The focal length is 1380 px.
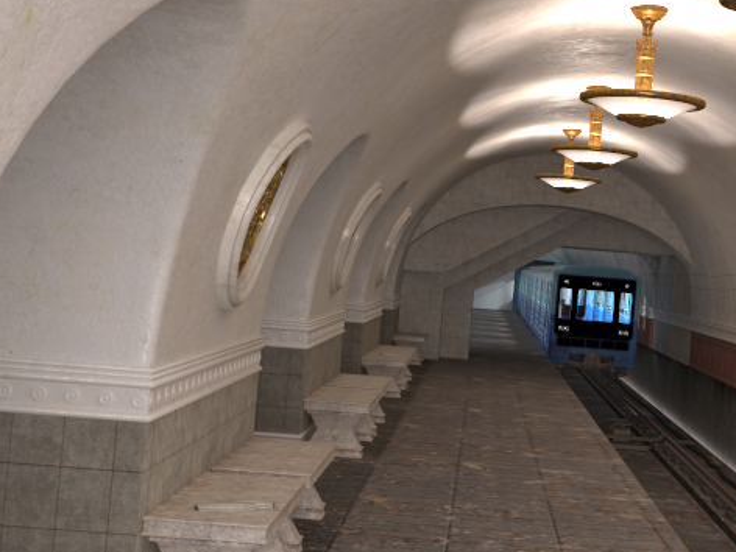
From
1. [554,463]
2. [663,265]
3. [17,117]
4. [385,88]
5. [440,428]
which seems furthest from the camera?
[663,265]

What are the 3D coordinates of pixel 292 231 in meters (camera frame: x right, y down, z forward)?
(-0.68, -0.41, 12.74)

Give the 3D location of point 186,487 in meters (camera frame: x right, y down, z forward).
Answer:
(-0.99, 1.16, 7.85)

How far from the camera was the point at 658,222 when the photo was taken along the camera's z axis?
25.0m

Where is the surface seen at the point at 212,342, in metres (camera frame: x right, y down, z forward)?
(-0.91, 0.39, 8.36)

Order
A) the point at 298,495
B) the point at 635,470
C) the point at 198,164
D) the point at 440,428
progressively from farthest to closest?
the point at 635,470 > the point at 440,428 > the point at 298,495 > the point at 198,164

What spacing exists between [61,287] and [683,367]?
854 inches

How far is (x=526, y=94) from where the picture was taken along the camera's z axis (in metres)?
15.7

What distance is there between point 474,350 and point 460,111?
54.3 ft

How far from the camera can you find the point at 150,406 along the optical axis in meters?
6.89

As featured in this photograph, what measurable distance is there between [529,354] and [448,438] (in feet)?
52.8

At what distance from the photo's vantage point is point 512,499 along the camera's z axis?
1116 centimetres

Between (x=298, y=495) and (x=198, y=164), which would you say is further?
(x=298, y=495)

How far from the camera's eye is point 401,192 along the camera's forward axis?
17978 millimetres

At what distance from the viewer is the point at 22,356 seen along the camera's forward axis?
22.7 feet

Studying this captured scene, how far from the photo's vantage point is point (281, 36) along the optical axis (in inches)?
257

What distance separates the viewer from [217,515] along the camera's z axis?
7.09 meters

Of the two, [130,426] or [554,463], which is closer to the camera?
[130,426]

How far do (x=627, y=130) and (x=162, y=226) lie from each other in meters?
13.3

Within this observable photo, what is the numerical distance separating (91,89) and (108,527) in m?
2.11

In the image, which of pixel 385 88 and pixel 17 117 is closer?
pixel 17 117

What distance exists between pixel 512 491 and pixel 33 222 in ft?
19.2

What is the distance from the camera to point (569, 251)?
187 ft
